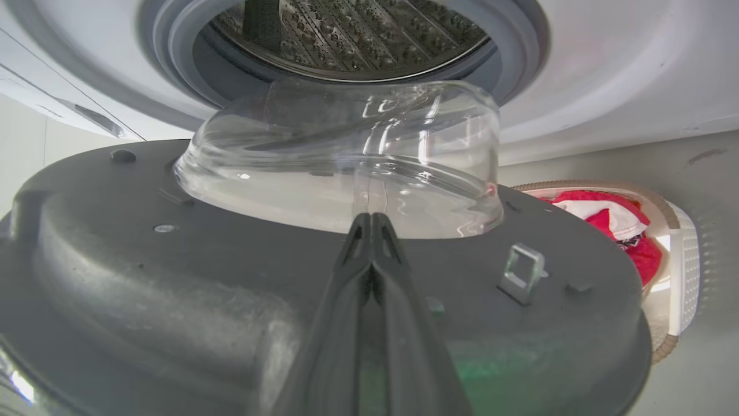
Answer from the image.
Tell me the distance between the camera and the point at (176, 31). Don't use digits.
nineteen centimetres
From the camera, how far is the point at (170, 40)? Don't use digits.
twenty centimetres
Report the point-to-point distance between the point at (59, 93) and the point at (170, 40). Don't use digits.
seventeen centimetres
Is the point at (553, 164) more distant from the camera than 77 centimetres? True or false?
false
